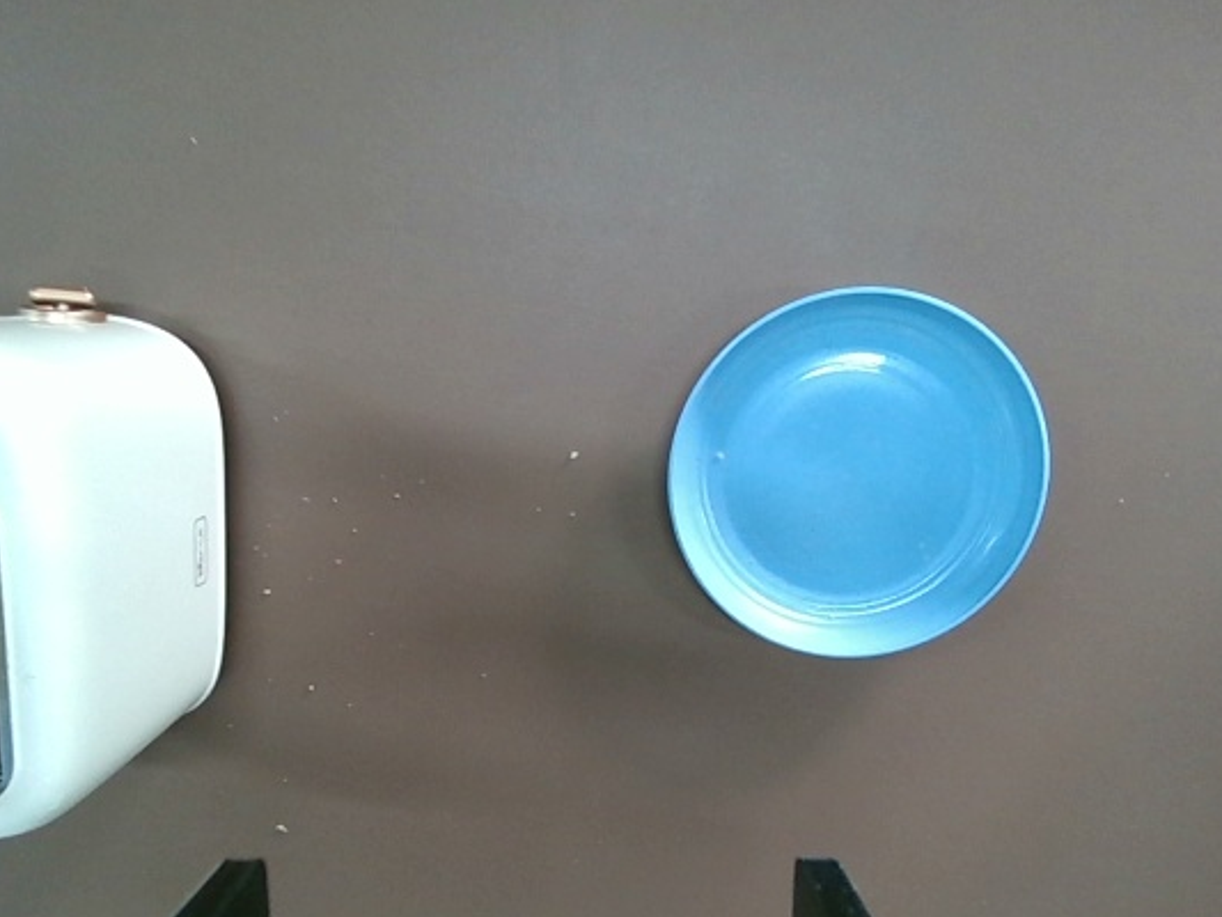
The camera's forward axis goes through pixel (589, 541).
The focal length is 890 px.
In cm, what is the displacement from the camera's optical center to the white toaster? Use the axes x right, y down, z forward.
-22.0, 1.1, 35.6
